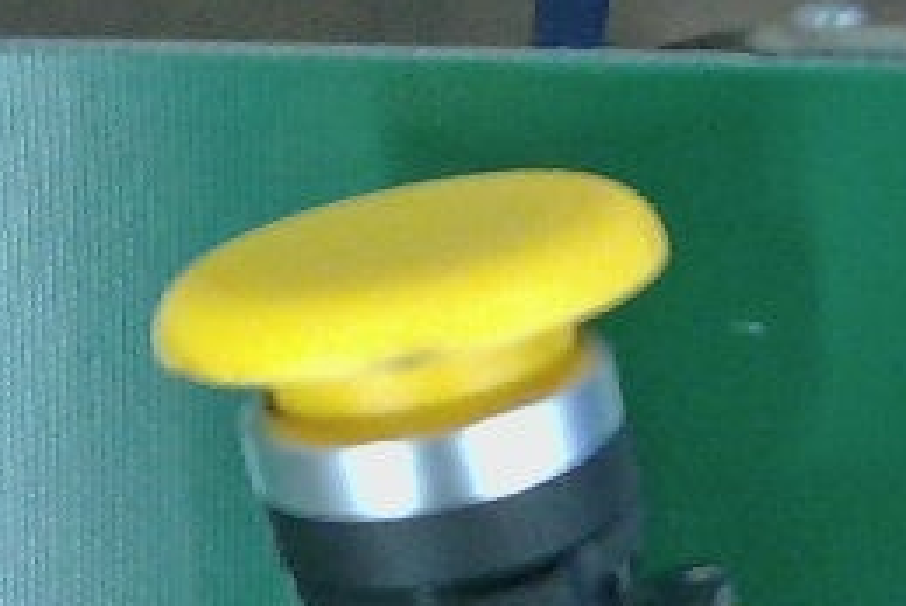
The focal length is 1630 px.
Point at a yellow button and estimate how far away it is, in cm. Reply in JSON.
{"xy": [418, 303], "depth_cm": 12.4}
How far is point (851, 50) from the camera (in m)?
0.16
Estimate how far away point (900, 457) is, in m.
0.16
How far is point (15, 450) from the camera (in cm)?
16.4
